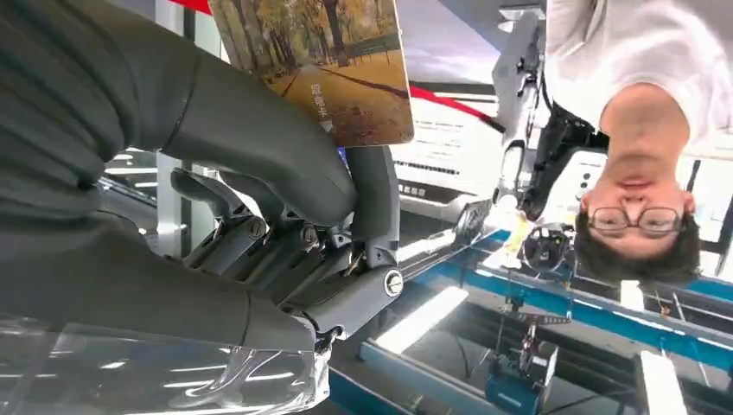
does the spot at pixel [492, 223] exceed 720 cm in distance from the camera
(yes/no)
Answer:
no
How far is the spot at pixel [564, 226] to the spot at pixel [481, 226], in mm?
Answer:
about 3113 mm
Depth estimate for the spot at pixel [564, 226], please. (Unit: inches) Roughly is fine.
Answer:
about 72 in
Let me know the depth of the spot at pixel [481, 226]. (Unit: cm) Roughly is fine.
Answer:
about 489 cm
